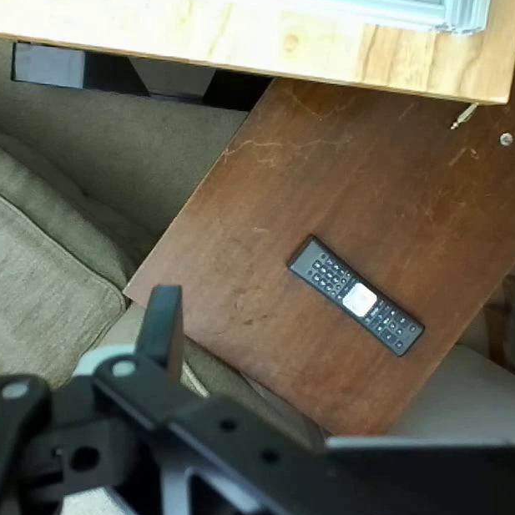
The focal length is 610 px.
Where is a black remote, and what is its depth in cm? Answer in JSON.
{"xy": [317, 264], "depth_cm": 74.5}
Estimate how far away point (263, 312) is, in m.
0.77
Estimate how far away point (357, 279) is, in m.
0.75
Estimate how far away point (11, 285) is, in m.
0.86
